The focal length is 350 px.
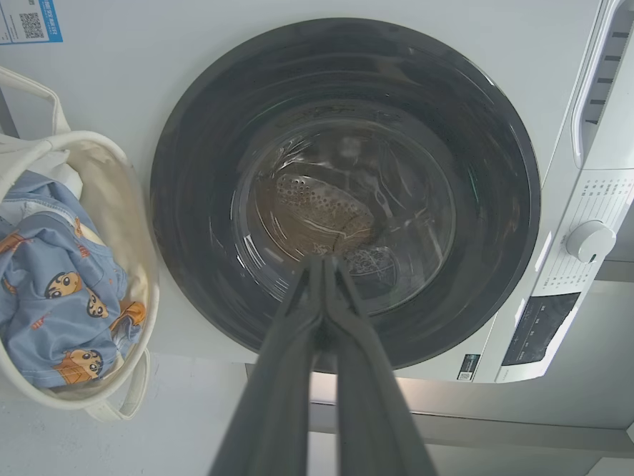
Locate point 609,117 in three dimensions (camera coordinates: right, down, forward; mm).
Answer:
(318, -130, 355)

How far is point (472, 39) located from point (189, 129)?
11.77 inches

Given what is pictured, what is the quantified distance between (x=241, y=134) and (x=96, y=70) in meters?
0.174

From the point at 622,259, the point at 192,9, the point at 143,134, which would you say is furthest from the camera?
the point at 622,259

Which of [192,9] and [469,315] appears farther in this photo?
[469,315]

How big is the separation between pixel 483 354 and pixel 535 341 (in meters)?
0.081

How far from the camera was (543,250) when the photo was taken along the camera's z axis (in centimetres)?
44.4

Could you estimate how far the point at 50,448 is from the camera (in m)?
0.544

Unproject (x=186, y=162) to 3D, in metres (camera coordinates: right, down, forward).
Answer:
(-0.148, -0.084, 0.395)

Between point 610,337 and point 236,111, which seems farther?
point 610,337

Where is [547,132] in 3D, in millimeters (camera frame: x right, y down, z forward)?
(246, -112, 356)

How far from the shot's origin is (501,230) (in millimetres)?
417

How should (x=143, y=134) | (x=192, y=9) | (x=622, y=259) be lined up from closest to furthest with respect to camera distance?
(x=192, y=9), (x=143, y=134), (x=622, y=259)

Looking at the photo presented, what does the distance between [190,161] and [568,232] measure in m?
0.472

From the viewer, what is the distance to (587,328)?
4.641 feet

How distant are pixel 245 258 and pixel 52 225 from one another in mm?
237

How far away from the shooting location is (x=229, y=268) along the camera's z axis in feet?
1.592

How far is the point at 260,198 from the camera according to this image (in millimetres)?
489

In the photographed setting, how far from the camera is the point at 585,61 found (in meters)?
0.318

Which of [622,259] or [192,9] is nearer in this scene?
[192,9]

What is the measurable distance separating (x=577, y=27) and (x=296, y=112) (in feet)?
0.934

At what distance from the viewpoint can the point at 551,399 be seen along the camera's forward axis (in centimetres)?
165.7

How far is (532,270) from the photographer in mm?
459
